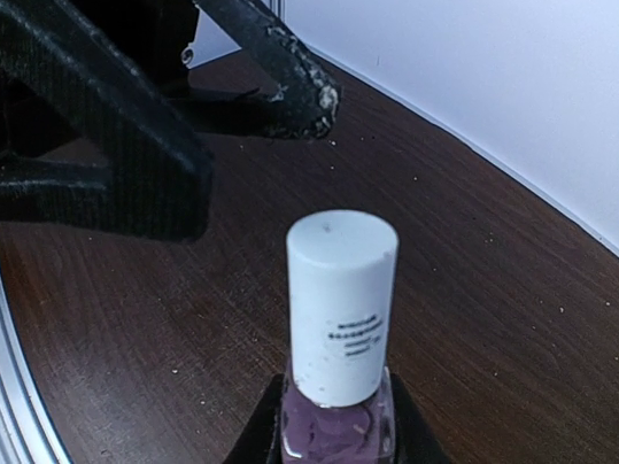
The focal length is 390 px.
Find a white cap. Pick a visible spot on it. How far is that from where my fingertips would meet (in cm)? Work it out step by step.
Where the fingertips would meet: pixel (334, 394), depth ≈ 9.2 cm
White cap: pixel (341, 250), depth ≈ 5.1 cm
Forward = object depth - fingertip depth = 5.1 - 9.2 = -4.1 cm
Right of the fingertips ≈ 0.0 cm
Down from the fingertips ≈ -4.6 cm
Distance = sqrt(forward^2 + right^2 + down^2) = sqrt((-4.1)^2 + 0.0^2 + (-4.6)^2) = 6.2 cm
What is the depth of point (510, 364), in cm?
37.5
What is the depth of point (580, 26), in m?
0.422
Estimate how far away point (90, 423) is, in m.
0.294
